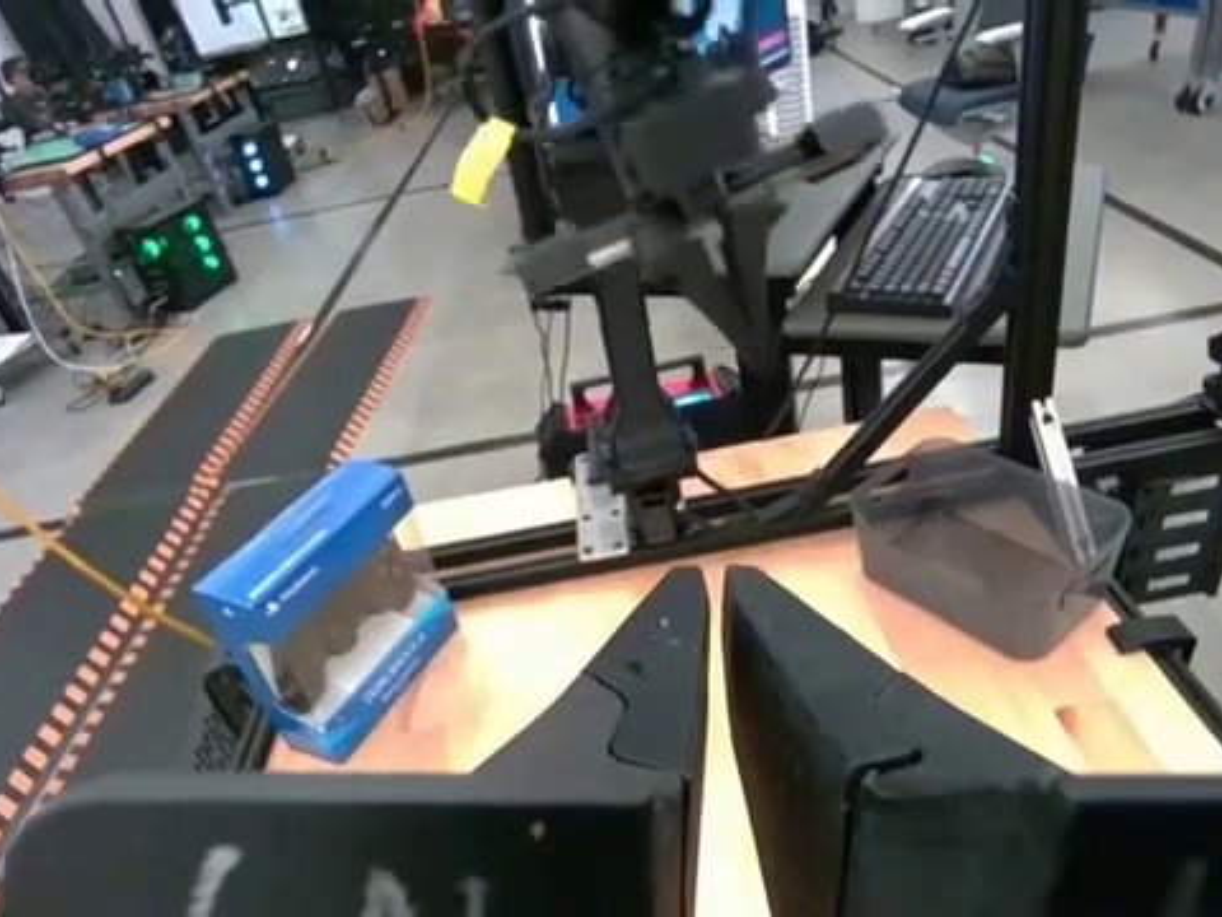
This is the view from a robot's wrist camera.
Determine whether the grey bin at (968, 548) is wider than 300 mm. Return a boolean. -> false
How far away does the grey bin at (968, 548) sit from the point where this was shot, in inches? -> Maybe 30.0 in.
